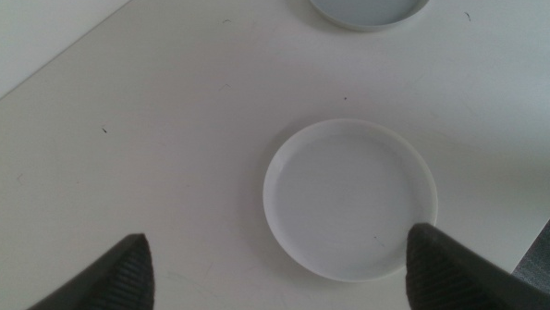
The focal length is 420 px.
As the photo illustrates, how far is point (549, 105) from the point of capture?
0.51 meters

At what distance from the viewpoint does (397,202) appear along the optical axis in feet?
1.50

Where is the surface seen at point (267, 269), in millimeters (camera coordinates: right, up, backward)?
(-8, -123, -448)

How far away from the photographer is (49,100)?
56.8cm

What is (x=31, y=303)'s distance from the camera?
448mm

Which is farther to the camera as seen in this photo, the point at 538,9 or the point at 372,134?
the point at 538,9

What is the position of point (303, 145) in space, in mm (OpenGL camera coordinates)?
(34, 11, -495)

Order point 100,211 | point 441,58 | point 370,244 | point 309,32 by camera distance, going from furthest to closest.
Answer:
point 309,32 > point 441,58 > point 100,211 > point 370,244

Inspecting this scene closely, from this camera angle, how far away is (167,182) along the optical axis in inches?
19.75

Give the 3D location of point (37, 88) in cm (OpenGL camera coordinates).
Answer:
(-32.7, 9.2, -57.8)

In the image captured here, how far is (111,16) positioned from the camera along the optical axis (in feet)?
2.06

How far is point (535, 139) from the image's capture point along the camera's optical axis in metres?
0.49

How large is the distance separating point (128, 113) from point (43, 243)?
186mm

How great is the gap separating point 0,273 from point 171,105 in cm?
27.5

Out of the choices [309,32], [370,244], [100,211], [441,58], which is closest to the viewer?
[370,244]

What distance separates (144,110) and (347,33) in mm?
295

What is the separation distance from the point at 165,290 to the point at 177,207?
0.09 meters

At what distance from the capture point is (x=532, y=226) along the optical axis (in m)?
0.45

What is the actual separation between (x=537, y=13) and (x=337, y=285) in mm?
462

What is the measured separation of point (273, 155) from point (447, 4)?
1.105 feet

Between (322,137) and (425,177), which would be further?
(322,137)

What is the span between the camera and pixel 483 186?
18.56 inches

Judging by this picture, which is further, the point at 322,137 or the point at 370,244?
the point at 322,137
